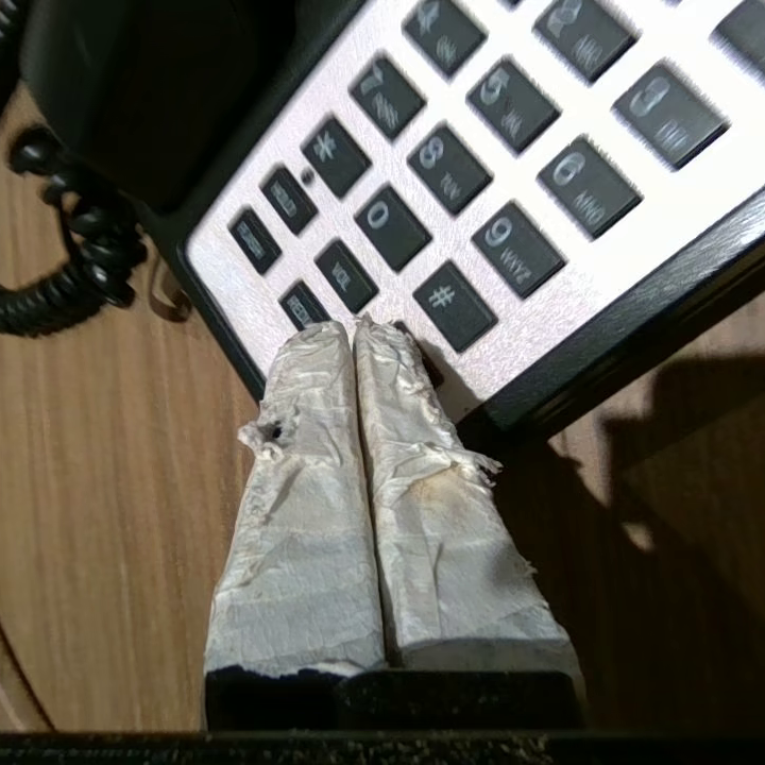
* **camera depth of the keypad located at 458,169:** 12 cm
